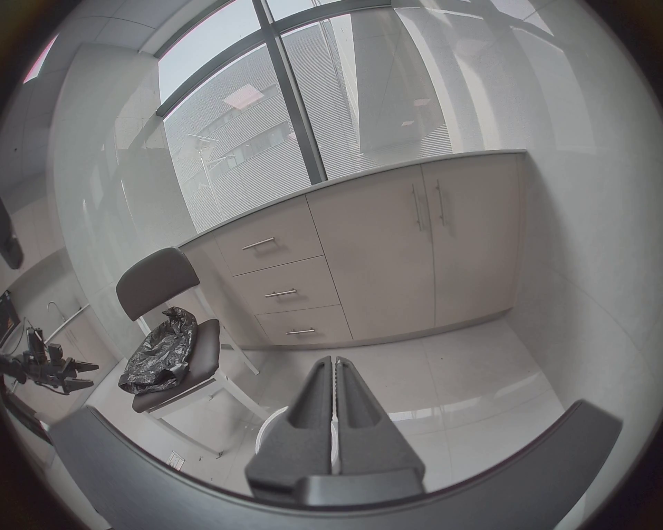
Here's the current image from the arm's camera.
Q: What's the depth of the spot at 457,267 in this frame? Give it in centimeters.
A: About 57.3 cm.
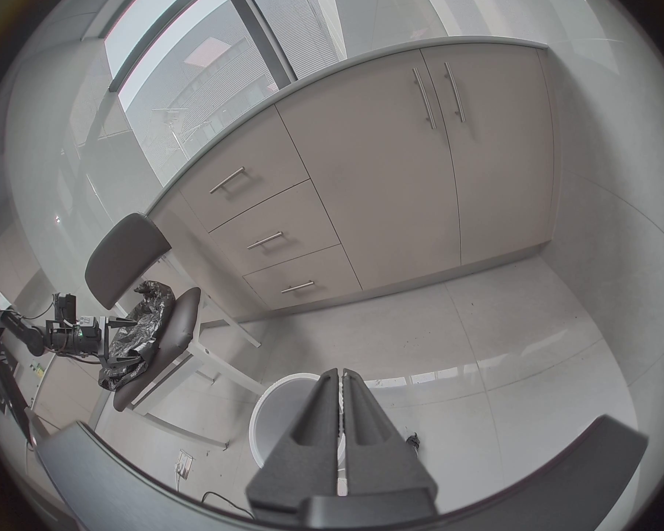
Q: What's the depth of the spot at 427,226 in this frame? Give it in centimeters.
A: About 53.4 cm.
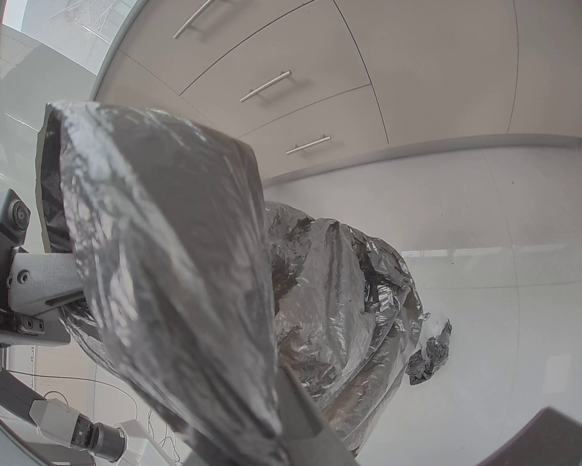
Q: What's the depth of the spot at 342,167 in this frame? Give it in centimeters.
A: About 79.0 cm.
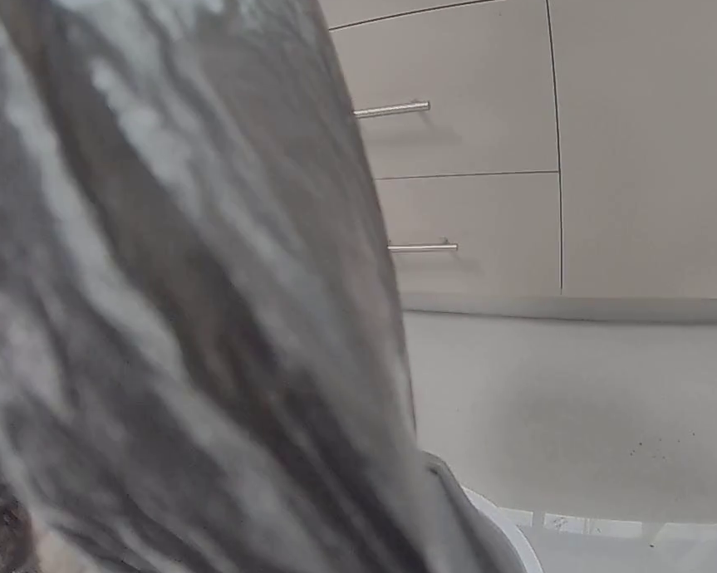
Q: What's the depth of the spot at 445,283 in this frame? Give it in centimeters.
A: About 71.4 cm.
